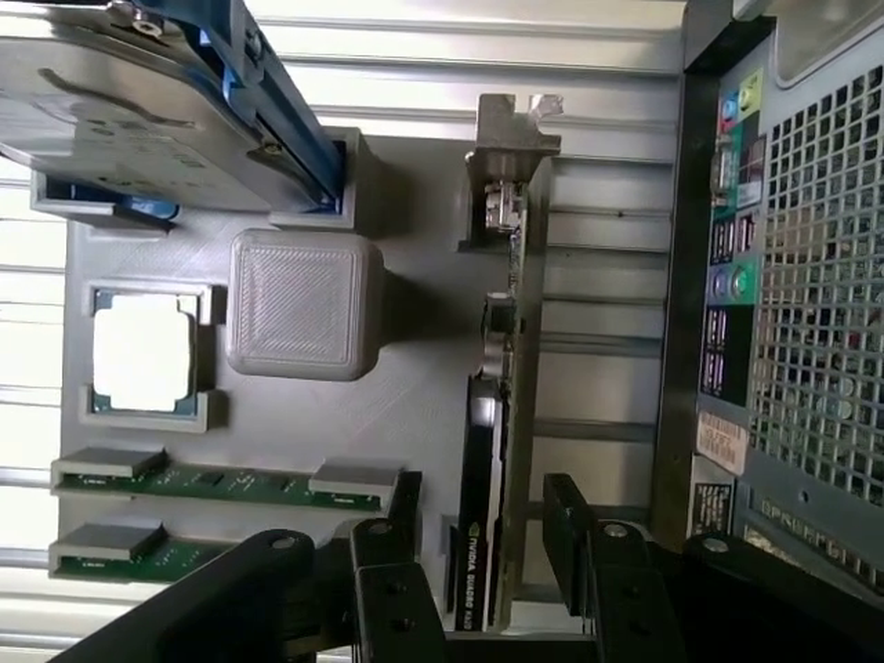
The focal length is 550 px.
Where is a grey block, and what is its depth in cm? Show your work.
Position in the image: (305, 305)
Edges: (228, 300), (381, 310)
Apparent size = sqrt((381 - 228)^2 + (310 - 300)^2) = 153 px
True size ≈ 3.0 cm
Depth = focal length * true size / apparent size = 550 * 3.0 / 153 = 10.8 cm
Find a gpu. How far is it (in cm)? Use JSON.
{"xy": [496, 416], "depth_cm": 17.1}
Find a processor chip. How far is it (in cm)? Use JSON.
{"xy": [142, 352], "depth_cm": 23.3}
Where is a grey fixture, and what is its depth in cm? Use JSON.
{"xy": [416, 401], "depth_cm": 24.6}
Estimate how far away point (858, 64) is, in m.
0.15
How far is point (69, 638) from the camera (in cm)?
26.4
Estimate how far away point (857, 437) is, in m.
0.14
